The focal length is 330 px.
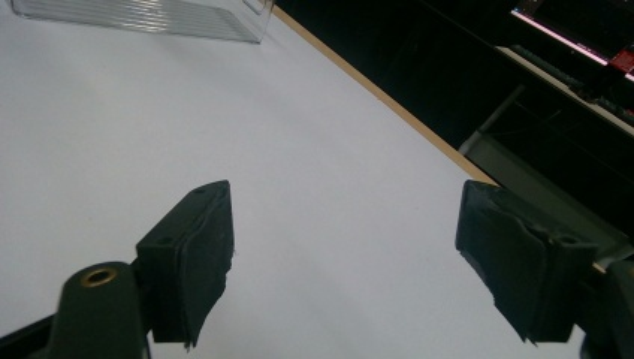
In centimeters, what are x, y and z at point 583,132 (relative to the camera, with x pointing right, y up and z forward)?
(122.6, 22.0, 147.0)

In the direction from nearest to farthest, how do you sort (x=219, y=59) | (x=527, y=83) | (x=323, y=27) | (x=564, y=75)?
(x=219, y=59), (x=527, y=83), (x=564, y=75), (x=323, y=27)

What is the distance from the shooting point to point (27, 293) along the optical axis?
0.137 metres

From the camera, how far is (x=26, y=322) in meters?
0.130

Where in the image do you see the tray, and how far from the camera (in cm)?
(150, 18), 35.0 cm

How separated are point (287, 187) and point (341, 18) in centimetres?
146.9

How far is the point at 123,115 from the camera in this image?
0.771 ft

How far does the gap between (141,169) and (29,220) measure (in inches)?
2.49

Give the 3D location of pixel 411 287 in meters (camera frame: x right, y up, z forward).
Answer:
(0.070, -0.078, 0.236)

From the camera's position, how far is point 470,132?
168.0cm

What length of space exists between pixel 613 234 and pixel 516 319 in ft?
5.760

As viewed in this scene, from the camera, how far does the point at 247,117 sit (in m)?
0.301

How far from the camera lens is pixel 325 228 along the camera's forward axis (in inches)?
9.51

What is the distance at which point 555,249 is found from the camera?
0.063 m

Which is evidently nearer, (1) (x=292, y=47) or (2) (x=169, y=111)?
(2) (x=169, y=111)

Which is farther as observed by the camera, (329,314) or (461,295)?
(461,295)

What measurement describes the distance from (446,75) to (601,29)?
0.598 meters

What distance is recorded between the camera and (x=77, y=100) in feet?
0.741
